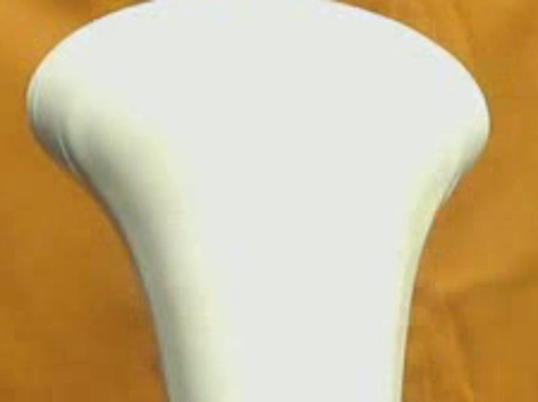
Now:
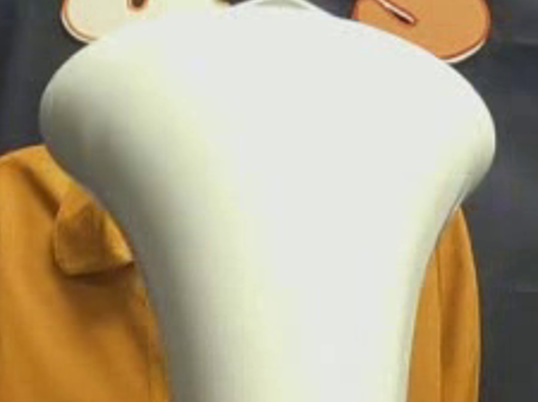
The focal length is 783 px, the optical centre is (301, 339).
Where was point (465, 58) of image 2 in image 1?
out of view
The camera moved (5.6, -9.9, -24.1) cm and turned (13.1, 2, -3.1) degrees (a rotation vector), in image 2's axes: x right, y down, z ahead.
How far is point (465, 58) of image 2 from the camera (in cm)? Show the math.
Same point in image 1: out of view, so can't triangulate
Estimated depth: about 100.2 cm
